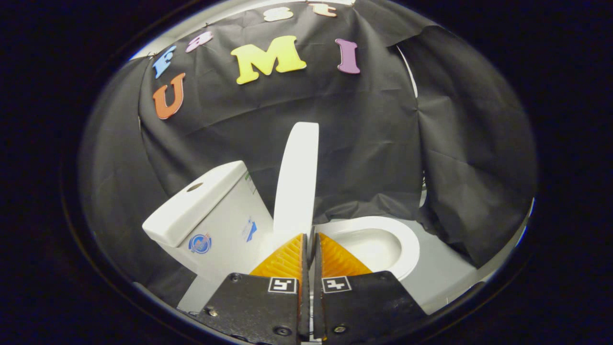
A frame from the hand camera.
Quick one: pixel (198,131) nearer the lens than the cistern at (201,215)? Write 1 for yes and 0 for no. 0
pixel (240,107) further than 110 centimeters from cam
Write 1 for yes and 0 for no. 0
